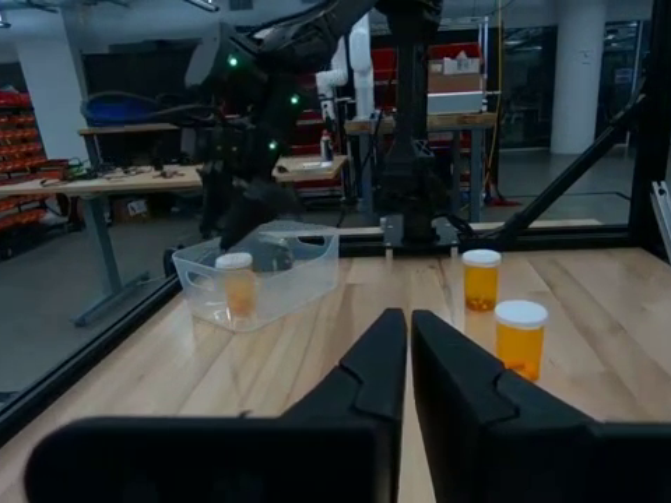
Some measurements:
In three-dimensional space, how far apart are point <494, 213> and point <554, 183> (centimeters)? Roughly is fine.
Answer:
298
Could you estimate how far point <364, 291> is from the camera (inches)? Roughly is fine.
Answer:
25
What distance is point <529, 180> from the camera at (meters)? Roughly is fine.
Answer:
4.44
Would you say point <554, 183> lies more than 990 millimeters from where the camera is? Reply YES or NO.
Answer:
NO
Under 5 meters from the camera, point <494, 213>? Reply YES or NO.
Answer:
YES
